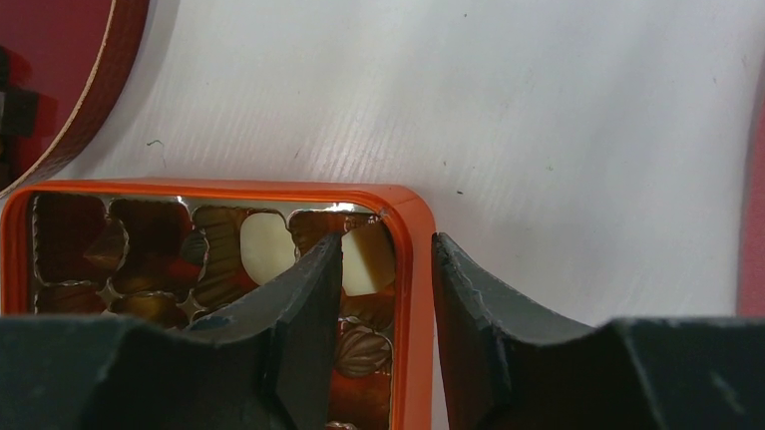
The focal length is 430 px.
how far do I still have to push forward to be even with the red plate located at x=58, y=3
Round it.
0.15 meters.
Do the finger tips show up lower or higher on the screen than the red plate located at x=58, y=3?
Lower.
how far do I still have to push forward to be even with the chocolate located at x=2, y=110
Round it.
0.10 meters.
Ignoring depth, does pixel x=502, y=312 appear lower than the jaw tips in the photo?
Yes.
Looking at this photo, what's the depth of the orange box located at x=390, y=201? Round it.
0.16 meters.
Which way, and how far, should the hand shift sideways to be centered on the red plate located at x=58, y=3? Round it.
0.19 meters to the left.
